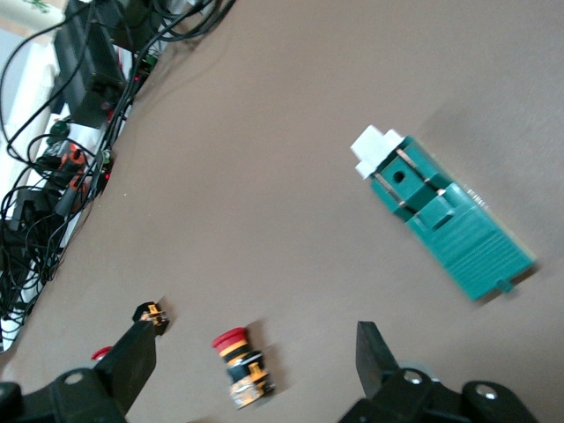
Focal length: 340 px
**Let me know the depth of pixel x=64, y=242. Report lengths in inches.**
Approximately 30.5 in

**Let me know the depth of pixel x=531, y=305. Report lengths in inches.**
Approximately 8.7 in

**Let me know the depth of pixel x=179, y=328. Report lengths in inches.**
Approximately 18.5 in

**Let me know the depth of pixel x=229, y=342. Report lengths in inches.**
Approximately 14.2 in

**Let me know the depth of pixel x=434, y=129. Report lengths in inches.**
Approximately 10.5 in

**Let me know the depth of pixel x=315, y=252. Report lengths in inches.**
Approximately 13.1 in

